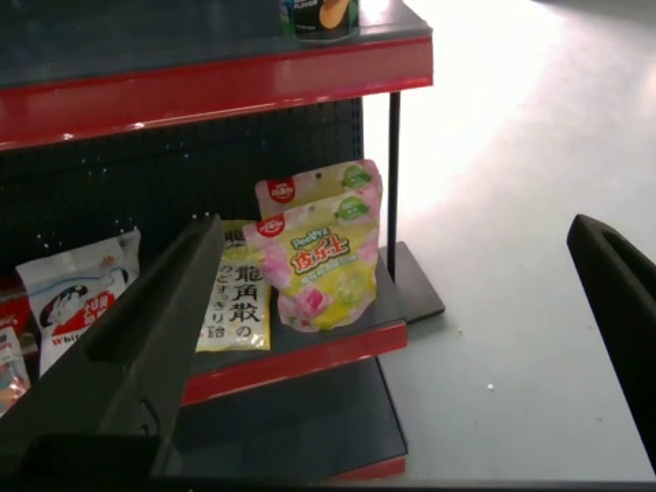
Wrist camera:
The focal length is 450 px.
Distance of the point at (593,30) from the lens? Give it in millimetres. Looks like 2695 mm.
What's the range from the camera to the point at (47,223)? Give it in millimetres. Roughly 777 mm from the viewpoint.
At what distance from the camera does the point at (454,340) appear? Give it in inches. About 53.0 in from the camera.
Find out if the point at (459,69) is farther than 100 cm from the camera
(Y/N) Y
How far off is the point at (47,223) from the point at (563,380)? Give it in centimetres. The distance is about 131.7 cm.
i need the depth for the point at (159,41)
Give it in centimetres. 37.6 cm, roughly.
